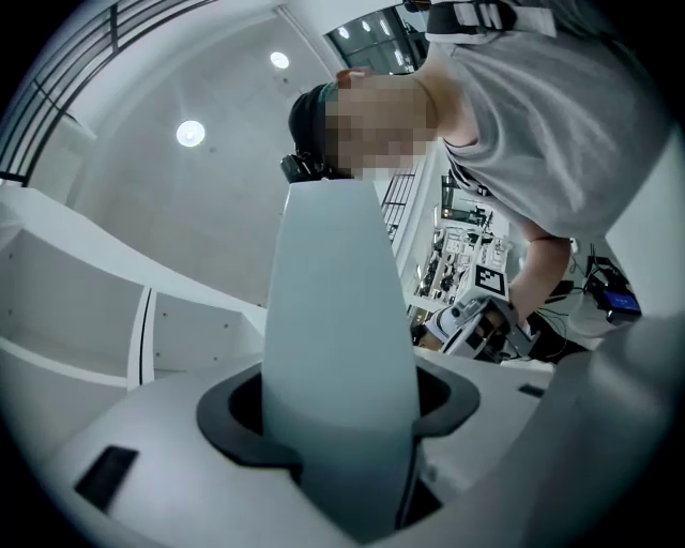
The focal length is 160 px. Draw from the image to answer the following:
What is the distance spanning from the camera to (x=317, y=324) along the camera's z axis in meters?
0.080

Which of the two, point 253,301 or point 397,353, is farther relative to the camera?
point 253,301

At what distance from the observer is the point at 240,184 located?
3.064 m

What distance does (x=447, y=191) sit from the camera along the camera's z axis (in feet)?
15.420

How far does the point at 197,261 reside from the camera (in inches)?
118.82

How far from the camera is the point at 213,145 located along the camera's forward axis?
2.254 m

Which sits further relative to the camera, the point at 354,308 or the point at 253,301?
the point at 253,301

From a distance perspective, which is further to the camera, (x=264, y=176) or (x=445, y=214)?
(x=445, y=214)

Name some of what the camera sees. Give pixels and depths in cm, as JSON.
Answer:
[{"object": "board", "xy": [337, 322], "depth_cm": 8.0}]

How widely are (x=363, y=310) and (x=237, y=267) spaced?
4615 millimetres

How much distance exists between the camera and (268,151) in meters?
3.168

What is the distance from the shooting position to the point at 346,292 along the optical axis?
0.088 meters

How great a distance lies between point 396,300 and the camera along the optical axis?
0.275 ft

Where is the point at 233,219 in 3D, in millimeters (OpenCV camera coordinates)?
(-2557, -1259, 3325)

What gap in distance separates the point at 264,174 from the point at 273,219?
3.864 feet

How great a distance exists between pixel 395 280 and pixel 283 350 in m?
0.070

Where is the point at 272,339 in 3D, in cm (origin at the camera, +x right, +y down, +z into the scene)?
(-3.5, 3.4, 7.5)

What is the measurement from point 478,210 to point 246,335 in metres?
6.766
